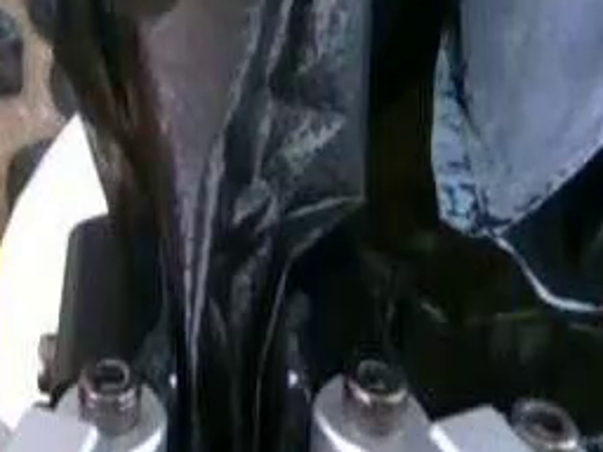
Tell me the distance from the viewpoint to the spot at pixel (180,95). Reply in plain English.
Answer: The depth is 107 mm.
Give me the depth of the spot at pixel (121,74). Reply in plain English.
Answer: Looks like 113 mm.
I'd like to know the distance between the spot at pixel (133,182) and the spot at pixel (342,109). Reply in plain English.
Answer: I'd say 32 mm.
